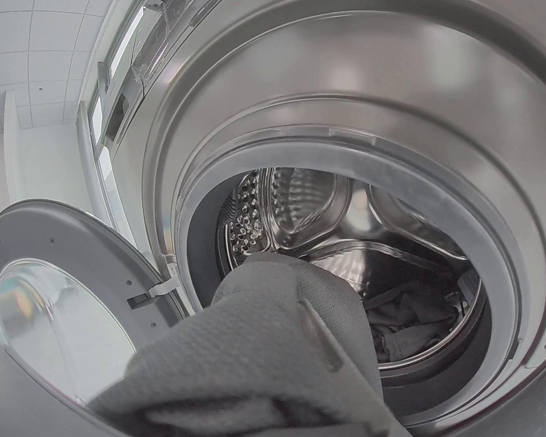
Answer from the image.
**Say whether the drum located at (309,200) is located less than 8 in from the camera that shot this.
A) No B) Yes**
A

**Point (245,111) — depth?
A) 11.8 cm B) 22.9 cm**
A

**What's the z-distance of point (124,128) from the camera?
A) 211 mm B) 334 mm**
A

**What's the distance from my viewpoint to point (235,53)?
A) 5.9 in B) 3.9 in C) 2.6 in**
B

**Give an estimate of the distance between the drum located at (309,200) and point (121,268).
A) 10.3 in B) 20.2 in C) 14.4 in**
C

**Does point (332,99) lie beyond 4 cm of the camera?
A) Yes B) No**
A

